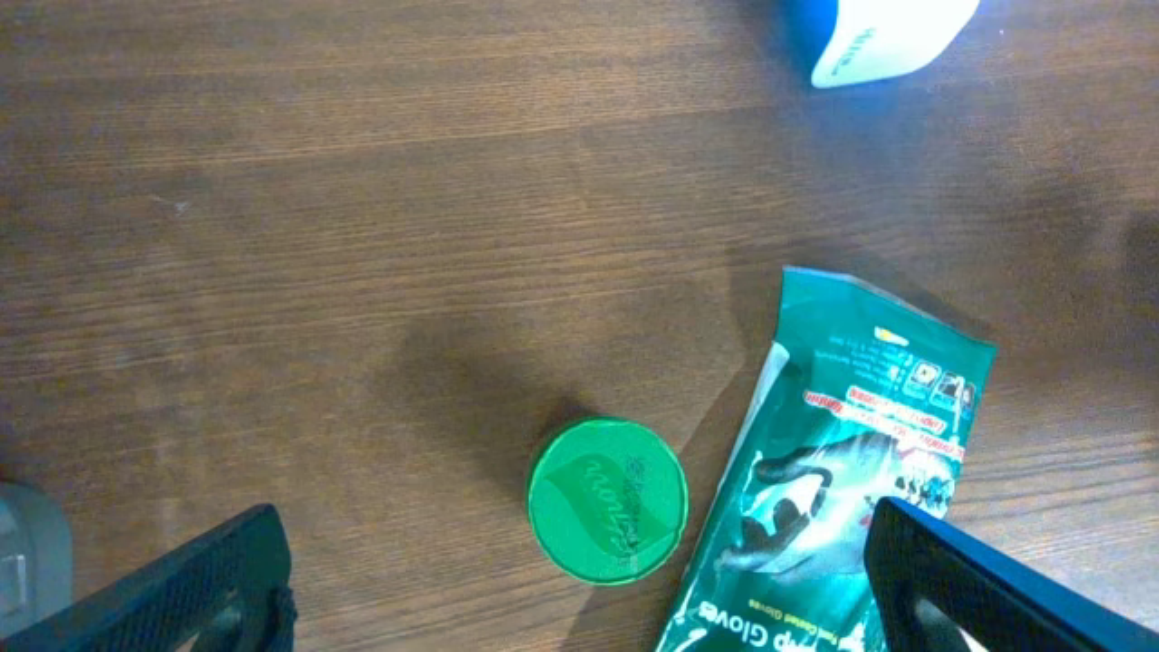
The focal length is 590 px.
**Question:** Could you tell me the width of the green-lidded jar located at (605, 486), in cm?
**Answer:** around 6.6 centimetres

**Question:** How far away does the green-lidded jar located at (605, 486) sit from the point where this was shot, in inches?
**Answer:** around 9.6 inches

